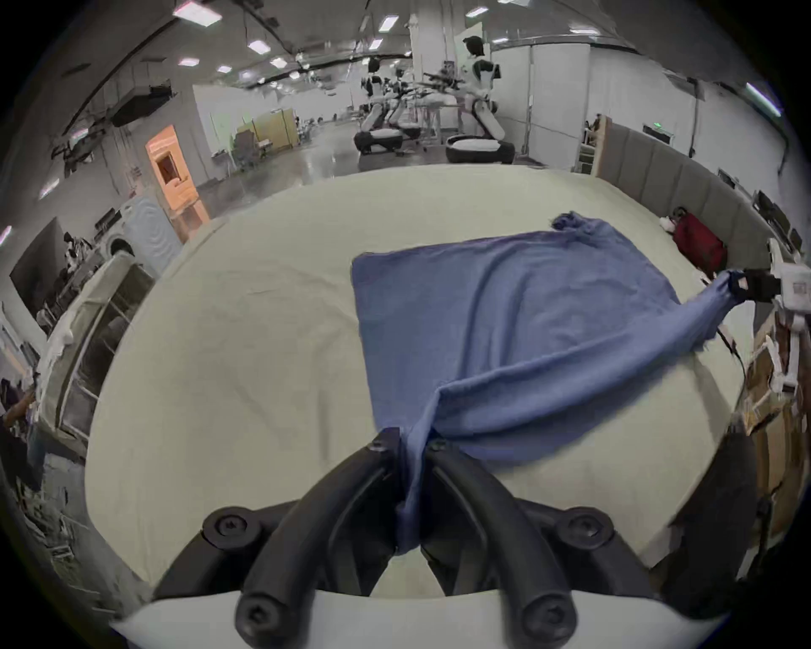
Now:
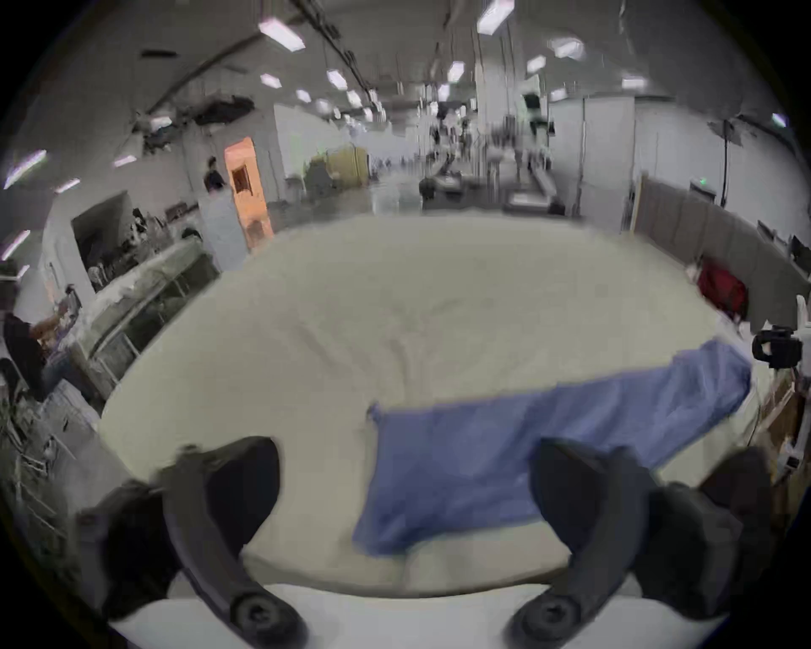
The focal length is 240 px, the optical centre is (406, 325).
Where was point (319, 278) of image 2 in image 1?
[242, 282]
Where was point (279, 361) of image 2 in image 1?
[214, 425]
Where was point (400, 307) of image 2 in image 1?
[347, 316]
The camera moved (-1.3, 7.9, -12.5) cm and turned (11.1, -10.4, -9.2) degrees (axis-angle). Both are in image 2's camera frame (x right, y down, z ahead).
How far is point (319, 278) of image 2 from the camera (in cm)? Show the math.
In image 1: (242, 282)
Lens distortion: too large to triangulate
Depth ≈ 62.1 cm
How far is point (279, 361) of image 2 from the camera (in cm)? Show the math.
In image 1: (214, 425)
Lens distortion: too large to triangulate
Depth ≈ 37.6 cm
